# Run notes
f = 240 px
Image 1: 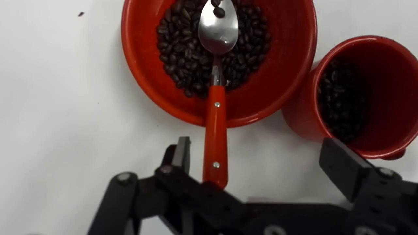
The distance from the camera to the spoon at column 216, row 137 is 16.8 centimeters.
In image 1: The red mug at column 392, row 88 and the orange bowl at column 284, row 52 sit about 9.4 centimeters from each other.
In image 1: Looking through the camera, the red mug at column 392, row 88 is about 20.1 centimeters away.
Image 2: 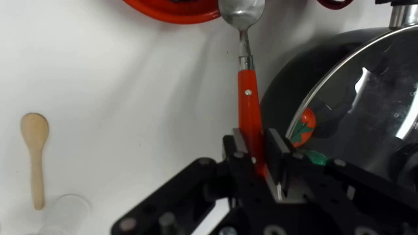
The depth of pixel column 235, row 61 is 28.5 centimeters.
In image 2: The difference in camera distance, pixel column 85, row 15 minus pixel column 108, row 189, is -6.0 centimeters.
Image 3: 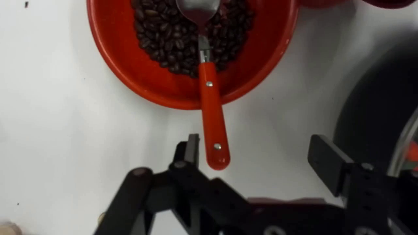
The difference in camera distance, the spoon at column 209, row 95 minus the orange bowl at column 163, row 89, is -4.1 centimeters.
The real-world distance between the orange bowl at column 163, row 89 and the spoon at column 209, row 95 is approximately 5.9 centimeters.
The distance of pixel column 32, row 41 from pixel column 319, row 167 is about 29.5 centimeters.
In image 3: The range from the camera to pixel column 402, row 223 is 11.3 centimeters.
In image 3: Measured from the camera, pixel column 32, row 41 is 25.1 centimeters away.
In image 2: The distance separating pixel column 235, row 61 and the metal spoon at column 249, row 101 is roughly 12.3 centimeters.
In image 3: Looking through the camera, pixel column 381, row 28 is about 22.2 centimeters away.
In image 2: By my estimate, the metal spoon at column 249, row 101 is 17.5 centimeters from the camera.
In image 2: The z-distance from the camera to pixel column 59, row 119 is 27.8 centimeters.
